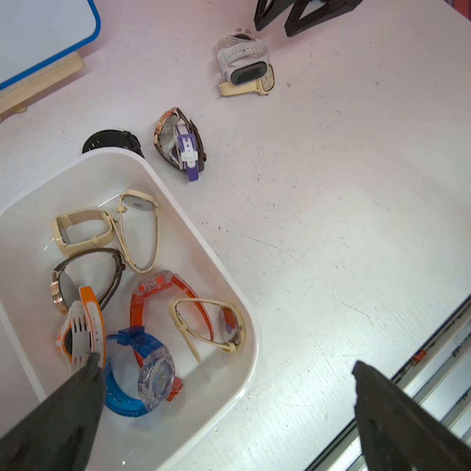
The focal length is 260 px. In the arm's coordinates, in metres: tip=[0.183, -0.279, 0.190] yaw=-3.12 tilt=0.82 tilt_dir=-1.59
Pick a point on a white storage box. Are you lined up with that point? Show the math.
White storage box: at (146, 442)
Going straight down, the gripper lands at: (218, 352)
Error right in the picture ≈ -0.061 m
Error up in the picture ≈ -0.064 m
Picture right, in the arm's axes = (cos(yaw), sin(yaw)) = (cos(-3.12), sin(-3.12)) = (-1.000, -0.022)
Picture up, in the arm's axes = (-sin(yaw), cos(yaw)) = (0.022, -1.000)
Move = error right × picture right + error up × picture up = -0.061 × (-1.000, -0.022) + (-0.064) × (0.022, -1.000) = (0.060, 0.065) m
Target = tip + move = (0.183, -0.279) + (0.060, 0.065) = (0.243, -0.214) m
Length of the move = √(0.060² + 0.065²) = 0.088 m
Lined up (within 0.02 m)? 0.088 ≥ 0.02, so no
